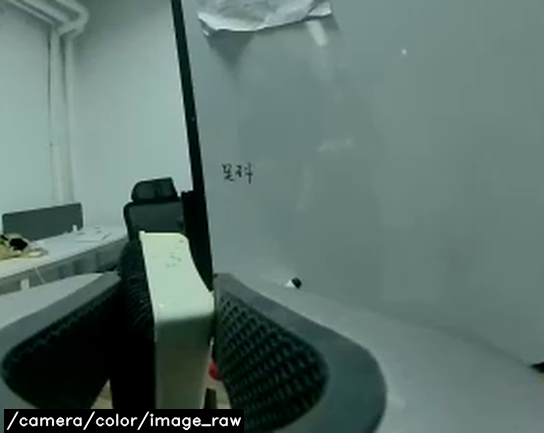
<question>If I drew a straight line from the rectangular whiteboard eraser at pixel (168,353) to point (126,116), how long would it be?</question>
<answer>~2.525 meters.</answer>
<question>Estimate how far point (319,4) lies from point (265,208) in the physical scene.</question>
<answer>~0.304 meters.</answer>
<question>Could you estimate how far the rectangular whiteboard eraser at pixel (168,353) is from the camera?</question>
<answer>~0.095 meters.</answer>
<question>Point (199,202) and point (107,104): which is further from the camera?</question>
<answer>Point (107,104).</answer>
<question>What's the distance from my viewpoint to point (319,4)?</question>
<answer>~0.357 meters.</answer>
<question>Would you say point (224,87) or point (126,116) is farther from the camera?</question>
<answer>Point (126,116).</answer>
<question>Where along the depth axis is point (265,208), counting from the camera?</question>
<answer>~0.438 meters.</answer>
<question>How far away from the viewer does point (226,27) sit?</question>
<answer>~0.382 meters.</answer>
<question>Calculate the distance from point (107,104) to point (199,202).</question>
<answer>~2.329 meters.</answer>
